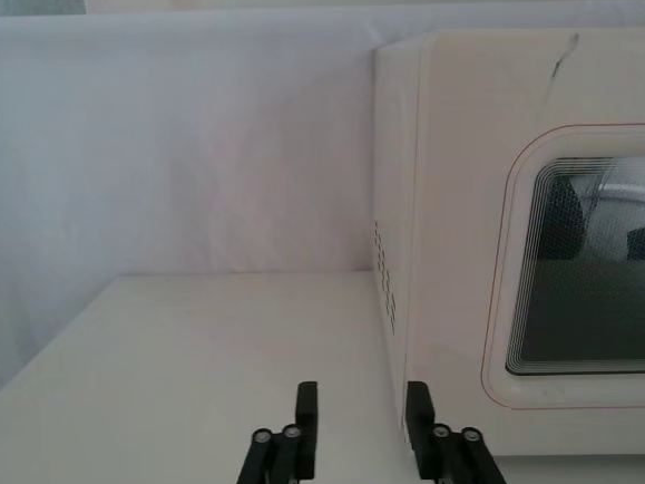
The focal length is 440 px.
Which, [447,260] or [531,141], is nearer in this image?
[531,141]

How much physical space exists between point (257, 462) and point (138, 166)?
43.2cm

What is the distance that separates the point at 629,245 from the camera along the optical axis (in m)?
0.222

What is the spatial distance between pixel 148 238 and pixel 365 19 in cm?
34.4

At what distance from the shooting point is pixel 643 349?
0.792 ft

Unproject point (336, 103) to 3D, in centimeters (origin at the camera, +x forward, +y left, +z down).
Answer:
(46.6, -1.5, -14.6)

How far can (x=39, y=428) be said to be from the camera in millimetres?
328

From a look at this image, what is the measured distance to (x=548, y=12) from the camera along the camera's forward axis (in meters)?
0.434

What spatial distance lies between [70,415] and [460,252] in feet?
1.031

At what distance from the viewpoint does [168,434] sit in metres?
0.321

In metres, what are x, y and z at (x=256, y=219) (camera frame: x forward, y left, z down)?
(0.519, 0.076, -0.027)

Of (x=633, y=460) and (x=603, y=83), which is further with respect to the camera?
(x=633, y=460)

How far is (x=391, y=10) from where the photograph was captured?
440 mm

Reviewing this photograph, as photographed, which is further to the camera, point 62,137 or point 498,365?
point 62,137

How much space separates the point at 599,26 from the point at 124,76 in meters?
0.485

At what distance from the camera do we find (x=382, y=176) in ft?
1.291

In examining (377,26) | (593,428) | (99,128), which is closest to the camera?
(593,428)

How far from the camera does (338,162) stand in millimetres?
490

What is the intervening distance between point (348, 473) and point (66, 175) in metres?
0.441

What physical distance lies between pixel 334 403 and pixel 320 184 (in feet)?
0.808

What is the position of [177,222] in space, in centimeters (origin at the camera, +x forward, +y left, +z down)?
(52.4, 17.0, -2.3)

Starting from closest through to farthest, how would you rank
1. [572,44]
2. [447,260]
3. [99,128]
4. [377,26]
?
[572,44] → [447,260] → [377,26] → [99,128]

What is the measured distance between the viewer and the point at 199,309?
1.546 ft
